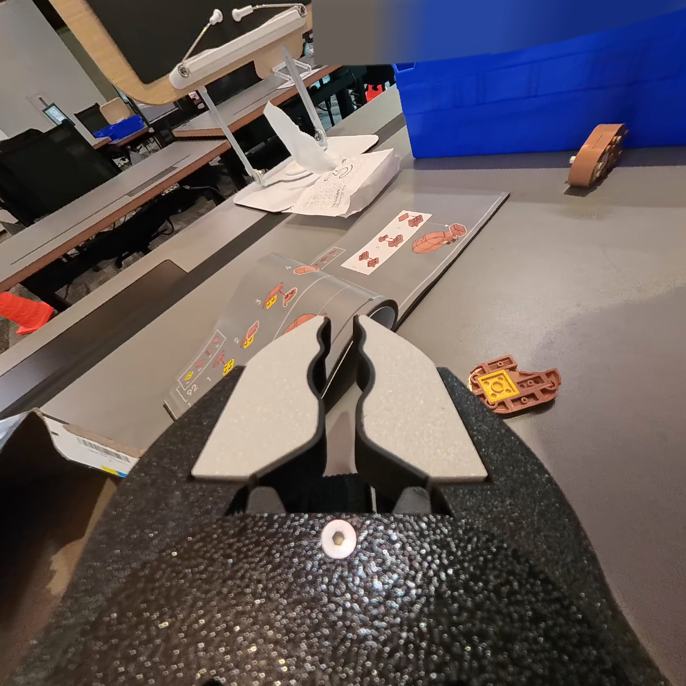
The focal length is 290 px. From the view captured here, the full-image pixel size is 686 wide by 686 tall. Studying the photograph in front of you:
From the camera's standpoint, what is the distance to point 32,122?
16.234 ft

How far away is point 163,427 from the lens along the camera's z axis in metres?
0.226

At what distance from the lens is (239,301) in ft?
0.805

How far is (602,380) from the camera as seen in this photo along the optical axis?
15.4 cm

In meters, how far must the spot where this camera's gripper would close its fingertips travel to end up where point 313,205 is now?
0.267

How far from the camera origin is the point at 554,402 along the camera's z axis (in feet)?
0.507

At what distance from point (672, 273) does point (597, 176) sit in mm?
114

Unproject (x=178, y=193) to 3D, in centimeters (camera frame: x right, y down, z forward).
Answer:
(-79.9, -72.7, 140.0)

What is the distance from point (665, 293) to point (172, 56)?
54.7 centimetres

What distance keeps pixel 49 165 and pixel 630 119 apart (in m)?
2.748

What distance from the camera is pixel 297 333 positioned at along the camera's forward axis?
0.112 meters

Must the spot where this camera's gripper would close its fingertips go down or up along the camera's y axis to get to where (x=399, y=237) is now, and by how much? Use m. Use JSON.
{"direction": "up", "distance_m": 0.093}

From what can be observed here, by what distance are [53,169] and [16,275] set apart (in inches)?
48.23

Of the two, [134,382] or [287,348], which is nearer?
[287,348]

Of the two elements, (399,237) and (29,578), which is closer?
(29,578)

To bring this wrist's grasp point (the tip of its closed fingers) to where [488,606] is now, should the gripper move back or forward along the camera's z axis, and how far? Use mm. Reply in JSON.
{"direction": "back", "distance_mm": 101}

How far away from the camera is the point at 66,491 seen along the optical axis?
0.694ft

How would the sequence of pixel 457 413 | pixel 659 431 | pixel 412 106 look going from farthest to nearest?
pixel 412 106 → pixel 659 431 → pixel 457 413

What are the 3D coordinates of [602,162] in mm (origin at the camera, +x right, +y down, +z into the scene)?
(209, -145, 232)

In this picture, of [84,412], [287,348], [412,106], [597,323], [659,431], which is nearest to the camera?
[287,348]

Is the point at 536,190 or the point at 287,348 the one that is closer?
the point at 287,348

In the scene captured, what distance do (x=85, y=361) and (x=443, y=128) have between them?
1.590 ft

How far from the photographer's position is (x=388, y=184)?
361 millimetres

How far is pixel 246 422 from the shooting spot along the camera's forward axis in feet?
0.245

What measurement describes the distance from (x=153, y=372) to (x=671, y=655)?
1.137 ft

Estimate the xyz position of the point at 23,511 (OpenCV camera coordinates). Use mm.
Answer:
(-234, 124, 211)

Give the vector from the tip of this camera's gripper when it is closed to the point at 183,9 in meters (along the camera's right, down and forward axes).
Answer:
(-0.191, -0.389, 0.202)
